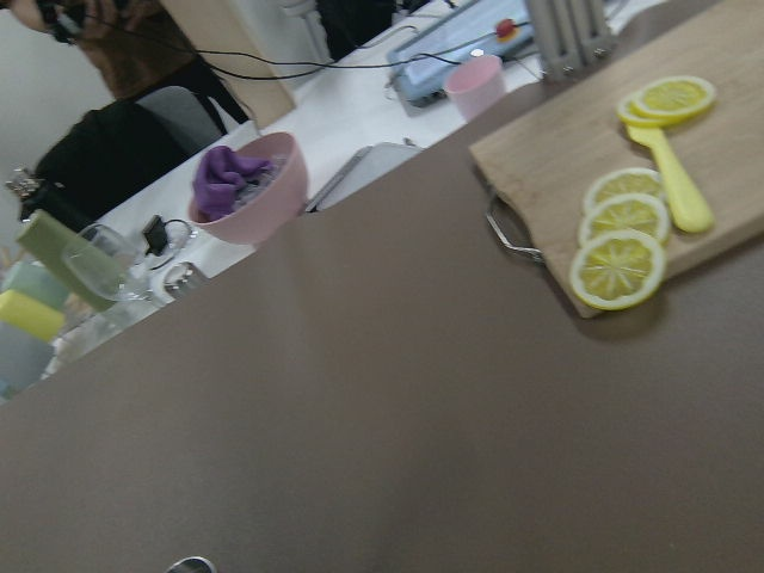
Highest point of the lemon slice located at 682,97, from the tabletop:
28 millimeters
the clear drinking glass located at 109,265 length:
115 millimeters
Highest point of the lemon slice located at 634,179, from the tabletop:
21 millimeters
